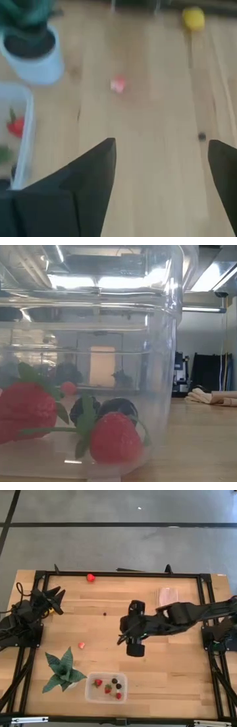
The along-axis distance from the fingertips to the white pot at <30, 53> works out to 258 mm.
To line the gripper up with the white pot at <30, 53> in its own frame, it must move 32 mm up.
